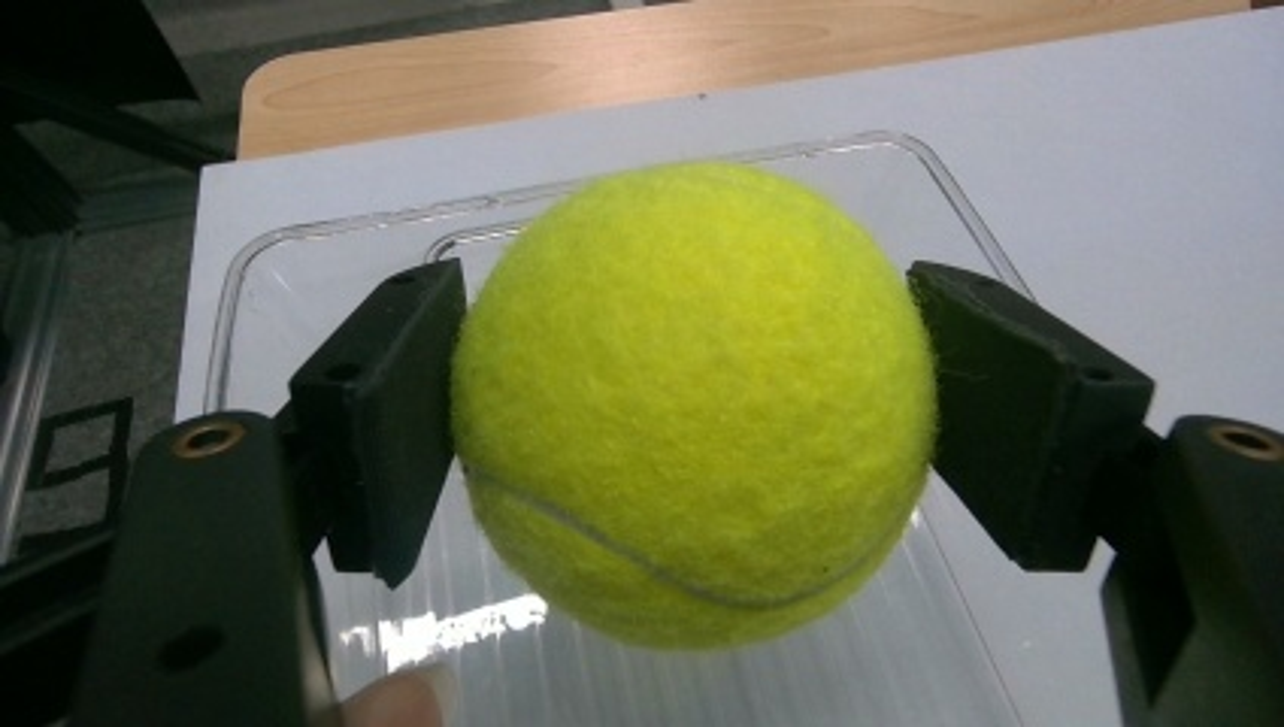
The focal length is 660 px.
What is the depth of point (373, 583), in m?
0.175
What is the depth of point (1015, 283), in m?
0.228
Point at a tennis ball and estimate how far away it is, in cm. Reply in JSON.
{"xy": [691, 389], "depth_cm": 6.0}
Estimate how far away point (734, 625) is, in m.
0.068
